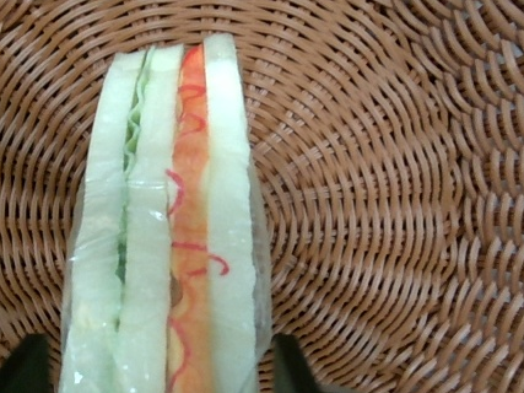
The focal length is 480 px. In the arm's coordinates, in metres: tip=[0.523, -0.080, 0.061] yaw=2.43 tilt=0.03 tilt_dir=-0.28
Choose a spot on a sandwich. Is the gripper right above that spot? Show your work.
Sandwich: at (160, 388)
Going straight down, the gripper lands at: (164, 350)
Error right in the picture ≈ 0.004 m
Error up in the picture ≈ 0.018 m, ignoring height (the point only appears below the landing spot because of the viewpoint)
Picture right, in the arm's axes = (cos(yaw), sin(yaw)) = (cos(2.43), sin(2.43)) = (-0.757, 0.653)
Picture up, in the arm's axes = (-sin(yaw), cos(yaw)) = (-0.653, -0.757)
Move = error right × picture right + error up × picture up = 0.004 × (-0.757, 0.653) + 0.018 × (-0.653, -0.757) = (-0.015, -0.011) m
Target = tip + move = (0.523, -0.080) + (-0.015, -0.011) = (0.508, -0.091) m
Length of the move = √((-0.015)² + (-0.011)²) = 0.019 m
Lined up (within 0.02 m)? 0.019 < 0.02, so yes
